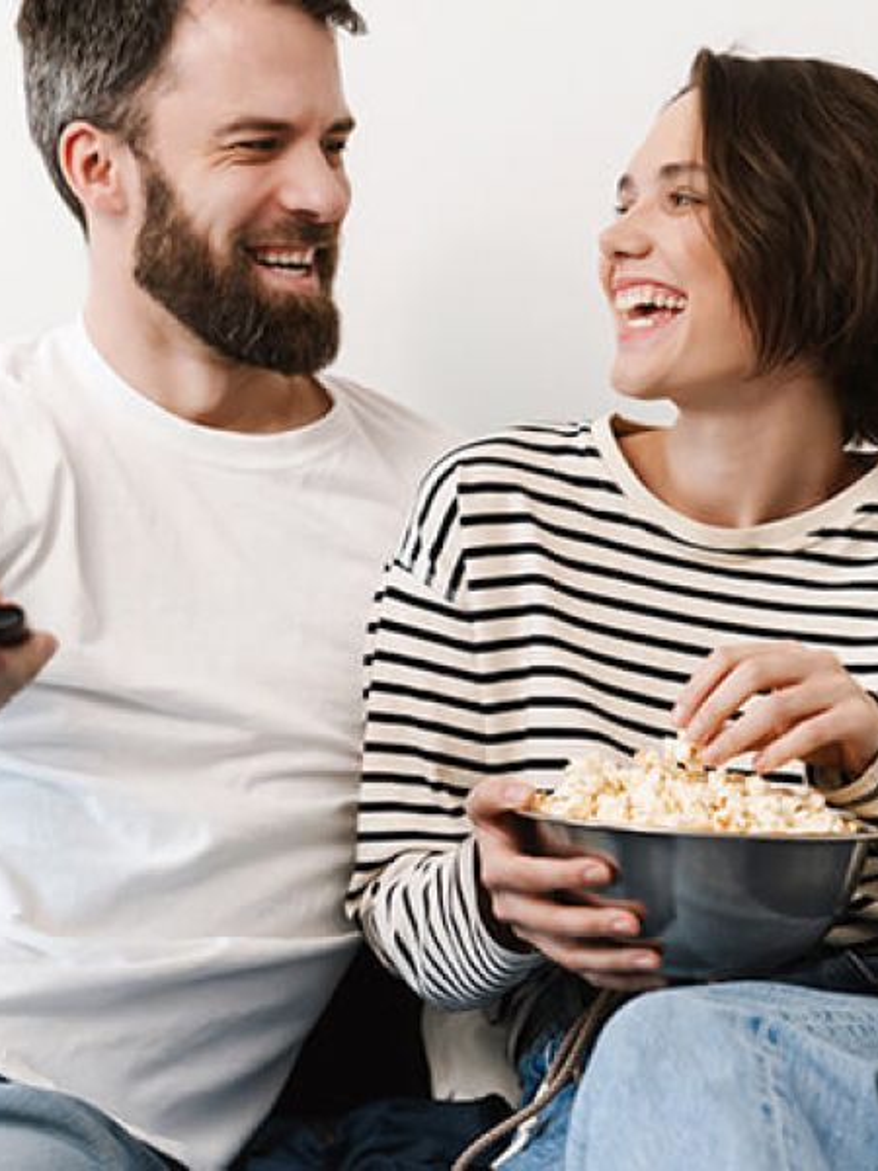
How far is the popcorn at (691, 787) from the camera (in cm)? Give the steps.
Opposite edges: (530, 808), (859, 825)
Real span: about 21.3 cm
Span in the image = sqrt((859 - 530)^2 + (825 - 808)^2) = 329 px
Focal length: about 2050 px
Depth = focal length * real span / span in the image = 2050 * 21.3 / 329 = 132.7 cm
